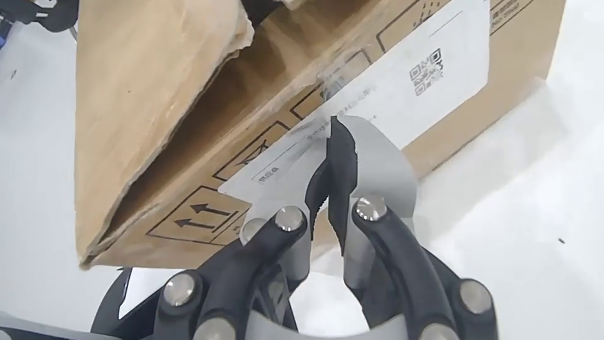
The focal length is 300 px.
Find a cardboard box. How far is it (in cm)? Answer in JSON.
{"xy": [163, 69], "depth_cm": 12.5}
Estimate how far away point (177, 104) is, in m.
0.109
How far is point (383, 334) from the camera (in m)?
0.060
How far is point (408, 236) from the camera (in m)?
0.076
